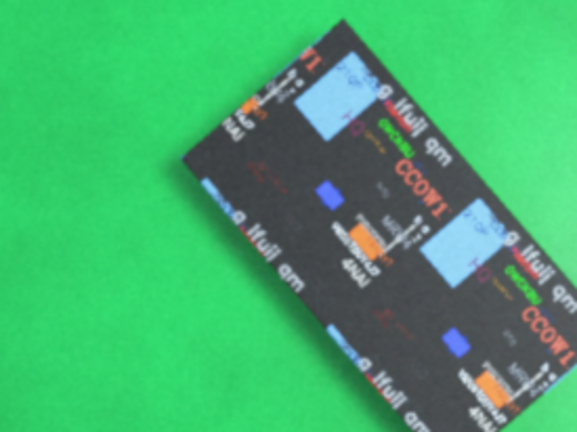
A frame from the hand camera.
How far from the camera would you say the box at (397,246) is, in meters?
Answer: It's roughly 0.342 meters from the lens.
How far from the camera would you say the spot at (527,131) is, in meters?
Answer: It's roughly 0.367 meters from the lens.
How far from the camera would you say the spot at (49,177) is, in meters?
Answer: It's roughly 0.394 meters from the lens.
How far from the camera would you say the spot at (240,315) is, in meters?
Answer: It's roughly 0.374 meters from the lens.
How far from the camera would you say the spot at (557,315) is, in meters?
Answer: It's roughly 0.330 meters from the lens.
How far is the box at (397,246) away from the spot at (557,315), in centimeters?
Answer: Around 7.6 centimeters, point to point.
